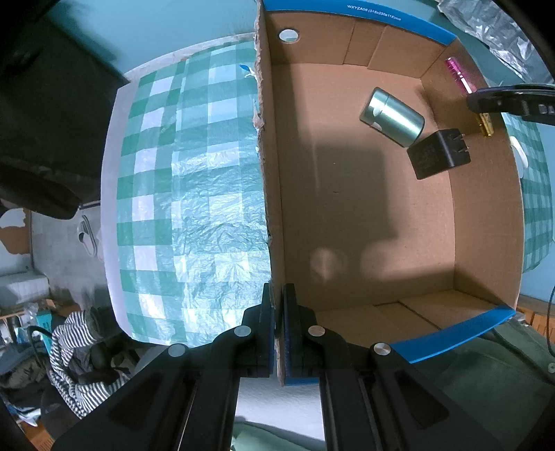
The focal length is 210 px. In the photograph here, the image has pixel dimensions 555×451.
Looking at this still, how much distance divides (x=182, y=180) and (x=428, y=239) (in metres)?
0.283

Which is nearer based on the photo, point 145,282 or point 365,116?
point 365,116

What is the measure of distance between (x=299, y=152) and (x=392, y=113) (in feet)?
0.347

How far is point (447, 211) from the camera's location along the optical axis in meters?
0.195

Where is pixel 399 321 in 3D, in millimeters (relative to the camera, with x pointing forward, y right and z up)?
(153, 108, -77)

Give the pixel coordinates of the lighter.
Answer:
(460,75)

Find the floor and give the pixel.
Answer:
(63,254)

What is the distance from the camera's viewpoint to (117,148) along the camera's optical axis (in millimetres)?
214

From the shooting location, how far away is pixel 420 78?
0.620 feet

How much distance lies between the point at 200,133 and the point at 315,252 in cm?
17.8

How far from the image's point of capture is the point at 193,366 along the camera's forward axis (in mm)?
62

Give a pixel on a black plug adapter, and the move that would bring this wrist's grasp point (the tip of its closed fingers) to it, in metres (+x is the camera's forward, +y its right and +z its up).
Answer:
(439, 158), offset (0.014, 0.151, 0.104)

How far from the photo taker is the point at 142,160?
0.212 meters

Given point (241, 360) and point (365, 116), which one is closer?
point (241, 360)

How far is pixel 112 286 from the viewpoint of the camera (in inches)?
8.52

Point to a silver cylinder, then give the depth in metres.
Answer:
(392, 116), 0.162 metres

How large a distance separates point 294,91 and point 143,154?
7.70 inches

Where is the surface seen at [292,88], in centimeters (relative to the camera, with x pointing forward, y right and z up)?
(20.1, 1.9, 16.5)

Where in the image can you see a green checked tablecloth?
(191, 194)

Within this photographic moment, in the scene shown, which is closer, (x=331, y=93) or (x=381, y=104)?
(x=381, y=104)

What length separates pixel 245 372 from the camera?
0.214 ft

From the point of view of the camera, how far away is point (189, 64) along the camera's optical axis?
0.682 ft
